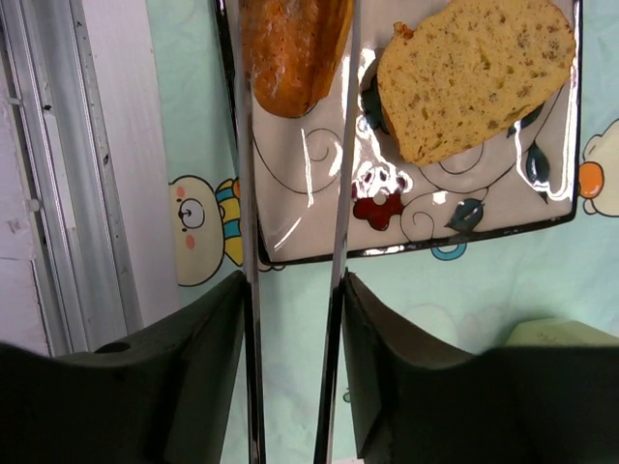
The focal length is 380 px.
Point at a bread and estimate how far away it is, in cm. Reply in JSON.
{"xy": [482, 62], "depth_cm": 21.1}
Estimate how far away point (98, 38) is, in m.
0.227
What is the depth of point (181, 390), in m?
0.073
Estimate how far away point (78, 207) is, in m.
0.243
